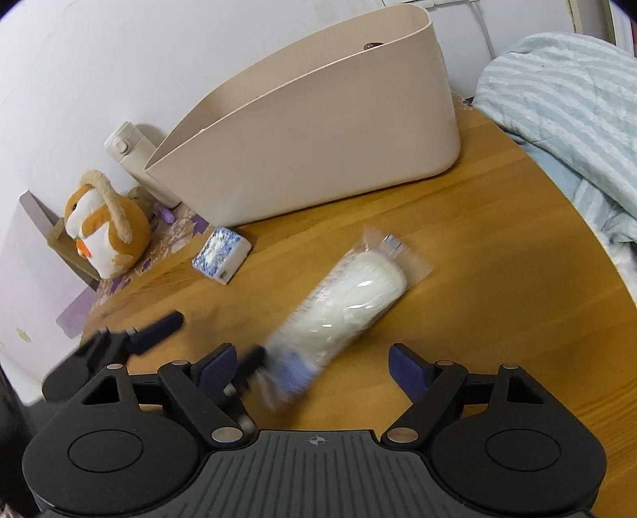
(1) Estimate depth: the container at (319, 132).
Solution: Looks like 181 millimeters.
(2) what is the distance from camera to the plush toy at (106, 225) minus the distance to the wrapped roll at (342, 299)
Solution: The gap is 199 millimeters.
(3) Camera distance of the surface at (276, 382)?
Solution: The camera is 180 millimeters from the surface at (276, 382).
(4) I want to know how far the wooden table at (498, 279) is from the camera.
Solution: It's roughly 151 millimeters from the lens.
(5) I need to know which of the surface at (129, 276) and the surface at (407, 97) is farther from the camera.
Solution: The surface at (129, 276) is the more distant one.
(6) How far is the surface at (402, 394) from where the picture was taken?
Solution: Its depth is about 147 millimeters.
